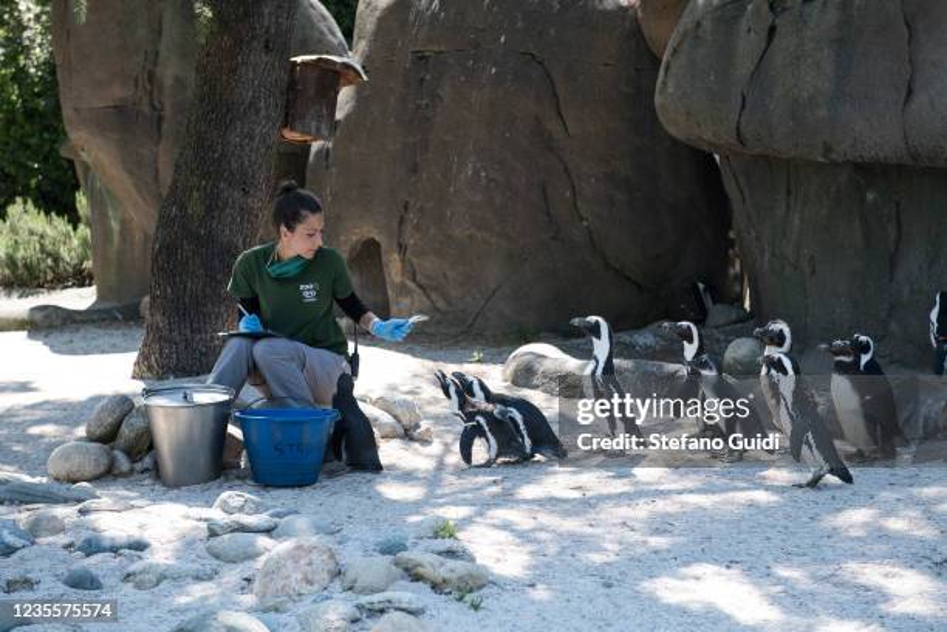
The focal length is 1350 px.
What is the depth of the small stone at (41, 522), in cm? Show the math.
Endpoints: (23, 528), (64, 519)
Real size ≈ 15.1 cm
Size in the image = √((64 - 23)² + (528 - 519)²) = 42 px
Distance = focal length · real size / size in the image = 1350 · 15.1 / 42 = 485.4 cm
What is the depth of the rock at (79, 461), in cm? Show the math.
Endpoints: (45, 462), (112, 462)
Real size ≈ 30.3 cm
Size in the image = 112 - 45 = 67 px
Distance = focal length · real size / size in the image = 1350 · 30.3 / 67 = 610.5 cm
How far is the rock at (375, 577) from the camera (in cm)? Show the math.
Endpoints: (341, 578), (402, 572)
Real size ≈ 19.0 cm
Size in the image = √((402 - 341)² + (578 - 572)²) = 61 px
Distance = focal length · real size / size in the image = 1350 · 19.0 / 61 = 420.5 cm
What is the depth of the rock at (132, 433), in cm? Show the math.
Endpoints: (135, 405), (135, 461)
Real size ≈ 25.9 cm
Size in the image = 461 - 405 = 56 px
Distance = focal length · real size / size in the image = 1350 · 25.9 / 56 = 624.4 cm
